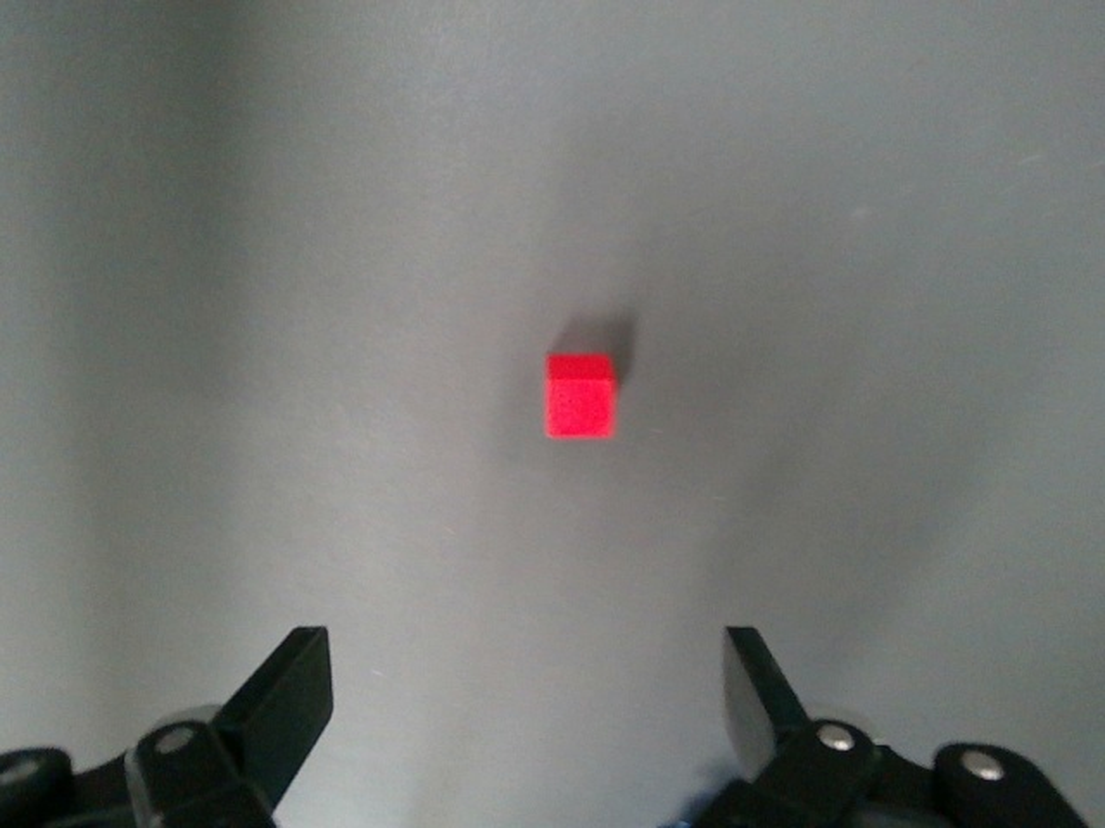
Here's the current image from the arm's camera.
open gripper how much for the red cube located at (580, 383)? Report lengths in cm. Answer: About 3.5 centimetres.
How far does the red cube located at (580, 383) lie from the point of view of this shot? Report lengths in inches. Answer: Roughly 13.4 inches.
